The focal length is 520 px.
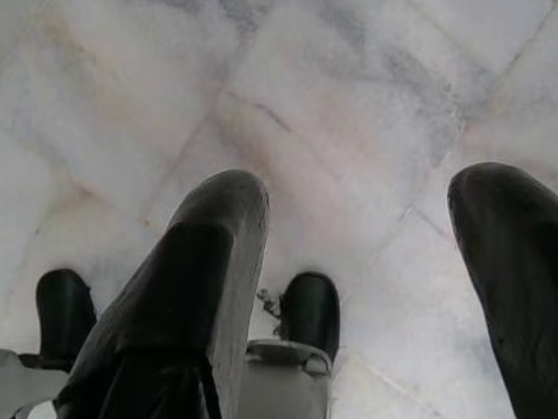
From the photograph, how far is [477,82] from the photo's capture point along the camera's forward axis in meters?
0.608

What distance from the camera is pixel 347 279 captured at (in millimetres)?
634

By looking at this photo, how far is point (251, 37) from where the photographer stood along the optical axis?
63.9 centimetres

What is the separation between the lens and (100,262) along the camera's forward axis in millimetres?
675

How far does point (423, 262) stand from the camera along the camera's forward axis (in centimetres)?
62.3

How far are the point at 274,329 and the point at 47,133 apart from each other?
0.387 m

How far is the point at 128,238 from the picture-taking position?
669 mm

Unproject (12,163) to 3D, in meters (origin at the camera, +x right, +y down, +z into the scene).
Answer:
(-0.350, -0.061, 0.686)

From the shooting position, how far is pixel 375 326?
2.076ft

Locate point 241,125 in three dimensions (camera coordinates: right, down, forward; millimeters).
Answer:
(-47, -106, 645)

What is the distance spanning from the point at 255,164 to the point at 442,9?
298 mm

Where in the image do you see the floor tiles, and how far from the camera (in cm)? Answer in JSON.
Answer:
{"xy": [375, 41], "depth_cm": 62.0}

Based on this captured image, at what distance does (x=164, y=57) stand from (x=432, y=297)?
1.470 feet

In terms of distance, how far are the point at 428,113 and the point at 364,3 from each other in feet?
0.517

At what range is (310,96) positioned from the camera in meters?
0.633
